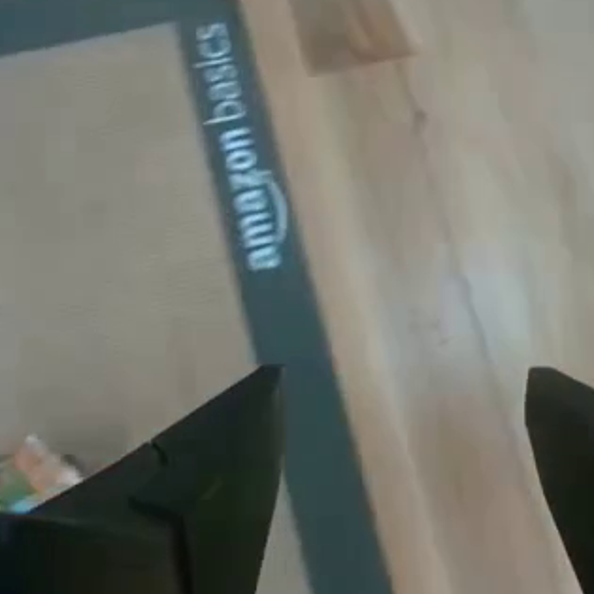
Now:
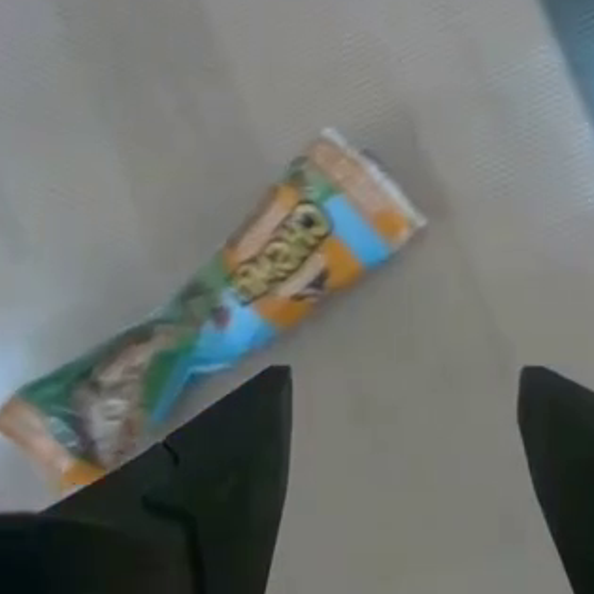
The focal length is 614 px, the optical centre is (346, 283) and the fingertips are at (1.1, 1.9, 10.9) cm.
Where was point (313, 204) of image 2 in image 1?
out of view
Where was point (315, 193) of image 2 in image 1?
[2, 495]
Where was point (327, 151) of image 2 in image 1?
[27, 456]
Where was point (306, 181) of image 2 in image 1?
out of view
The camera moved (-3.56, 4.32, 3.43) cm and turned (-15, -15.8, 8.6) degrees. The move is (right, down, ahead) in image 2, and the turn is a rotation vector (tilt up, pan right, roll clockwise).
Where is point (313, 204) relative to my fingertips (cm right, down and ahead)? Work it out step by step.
In image 1: out of view, so can't triangulate
Depth by eye: about 16.8 cm
Right of the camera = (x - centre x) * depth / focal length = (313 - 346) * 16.8 / 614 = -0.9 cm
Down from the camera = (y - centre y) * depth / focal length = (204 - 283) * 16.8 / 614 = -2.2 cm
Offset = (right, down, depth) - fingertips = (-0.9, -2.2, 16.8) - (1.1, 1.9, 10.9) = (-2.0, -4.1, 5.9) cm
Between the fingers? no
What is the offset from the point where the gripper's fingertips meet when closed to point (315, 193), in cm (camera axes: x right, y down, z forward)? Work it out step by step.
In image 1: (2, 495)
Lens distortion: small
With the camera's turn undone = (2, 495) rotated by (15, 15.8, -8.6) degrees = (230, 344)
Shift in y = 344 - 193 = 151 px
Pixels from centre = 344 - 283 = 61 px
Depth = (focal length * move down - pixels from centre * move ahead) / shift = (614 * 4.32 - 61 * 3.43) / 151 = (2652.48 - 209.23) / 151 = 2443.25 / 151 = 16.2 cm
Right of the camera = (x - centre x) * depth / focal length = (315 - 346) * 16.2 / 614 = -0.8 cm
Down from the camera = (y - centre y) * depth / focal length = (193 - 283) * 16.2 / 614 = -2.4 cm
Offset = (right, down, depth) - fingertips = (-0.8, -2.4, 16.2) - (1.1, 1.9, 10.9) = (-1.9, -4.3, 5.3) cm
Between the fingers? no
